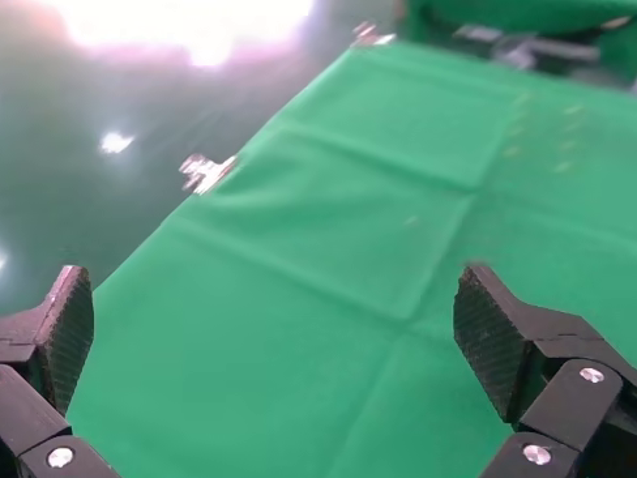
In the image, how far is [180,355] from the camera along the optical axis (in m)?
0.608

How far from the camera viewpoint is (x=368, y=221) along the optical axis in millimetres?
800

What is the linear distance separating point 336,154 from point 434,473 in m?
0.498

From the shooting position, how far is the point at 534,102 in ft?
3.514

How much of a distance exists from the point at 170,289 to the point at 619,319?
53.5 cm

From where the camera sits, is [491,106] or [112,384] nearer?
[112,384]

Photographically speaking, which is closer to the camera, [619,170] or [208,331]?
[208,331]

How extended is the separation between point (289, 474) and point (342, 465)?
0.053 meters

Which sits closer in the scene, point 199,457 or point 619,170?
point 199,457

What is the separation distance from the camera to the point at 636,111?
3.508ft

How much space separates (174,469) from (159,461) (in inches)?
0.63

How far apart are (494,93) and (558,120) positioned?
121 millimetres

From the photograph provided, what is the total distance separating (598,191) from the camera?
2.939ft

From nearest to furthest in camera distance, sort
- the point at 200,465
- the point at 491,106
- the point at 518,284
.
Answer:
the point at 200,465, the point at 518,284, the point at 491,106

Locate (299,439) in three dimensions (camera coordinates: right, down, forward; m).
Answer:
(-0.020, 0.200, 0.564)

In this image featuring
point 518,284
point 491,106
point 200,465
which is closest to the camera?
point 200,465

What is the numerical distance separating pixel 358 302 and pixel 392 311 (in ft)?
0.134

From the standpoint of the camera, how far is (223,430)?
557 mm

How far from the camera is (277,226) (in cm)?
76.7

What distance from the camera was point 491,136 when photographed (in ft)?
3.220

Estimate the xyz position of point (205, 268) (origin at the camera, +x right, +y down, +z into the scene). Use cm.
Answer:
(-14.2, 3.7, 69.9)

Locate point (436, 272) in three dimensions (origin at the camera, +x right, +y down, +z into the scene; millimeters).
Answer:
(146, 43, 748)

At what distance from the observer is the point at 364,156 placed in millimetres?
906
